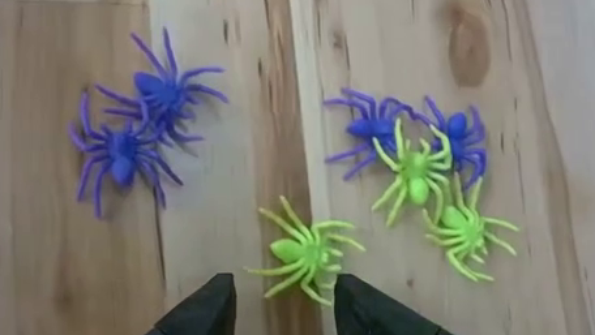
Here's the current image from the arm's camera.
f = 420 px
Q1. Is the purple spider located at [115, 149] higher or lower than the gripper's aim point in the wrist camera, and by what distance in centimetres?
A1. 3.5 centimeters up

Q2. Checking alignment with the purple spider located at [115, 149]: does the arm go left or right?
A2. left

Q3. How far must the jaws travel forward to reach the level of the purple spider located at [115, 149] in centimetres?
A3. 1.8 centimeters

